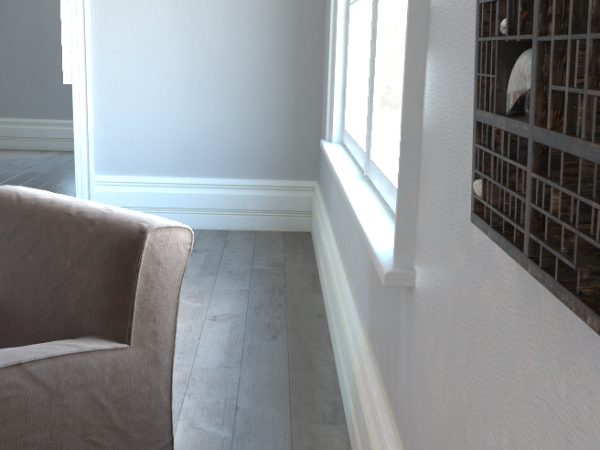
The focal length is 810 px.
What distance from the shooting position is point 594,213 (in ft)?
2.06

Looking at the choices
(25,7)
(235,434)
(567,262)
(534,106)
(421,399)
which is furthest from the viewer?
(25,7)

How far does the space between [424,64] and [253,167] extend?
3.96 metres

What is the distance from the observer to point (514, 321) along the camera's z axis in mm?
1019

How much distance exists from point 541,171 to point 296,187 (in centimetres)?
485

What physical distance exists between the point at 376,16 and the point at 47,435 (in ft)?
5.84

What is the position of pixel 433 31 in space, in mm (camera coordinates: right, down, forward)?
(264, -383, 1610)

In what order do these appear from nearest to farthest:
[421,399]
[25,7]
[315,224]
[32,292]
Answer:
[421,399] < [32,292] < [315,224] < [25,7]

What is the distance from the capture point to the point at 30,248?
7.41ft

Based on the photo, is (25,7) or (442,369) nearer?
(442,369)

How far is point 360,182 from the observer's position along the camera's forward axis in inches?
115

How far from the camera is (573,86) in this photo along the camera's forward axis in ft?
2.19

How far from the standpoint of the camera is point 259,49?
17.8ft

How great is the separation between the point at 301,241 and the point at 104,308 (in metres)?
3.34

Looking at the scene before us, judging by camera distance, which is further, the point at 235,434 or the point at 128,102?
the point at 128,102

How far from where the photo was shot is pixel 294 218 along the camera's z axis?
18.5 feet

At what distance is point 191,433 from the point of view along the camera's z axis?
265 cm

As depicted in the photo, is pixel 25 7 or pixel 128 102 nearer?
pixel 128 102

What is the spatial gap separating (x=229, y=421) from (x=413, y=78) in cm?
151

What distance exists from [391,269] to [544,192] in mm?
1026

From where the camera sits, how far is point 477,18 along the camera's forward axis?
3.17ft

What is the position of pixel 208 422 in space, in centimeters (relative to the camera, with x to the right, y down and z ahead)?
(-31, 66, 273)

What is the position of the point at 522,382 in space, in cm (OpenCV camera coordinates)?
(27, 19, 98)
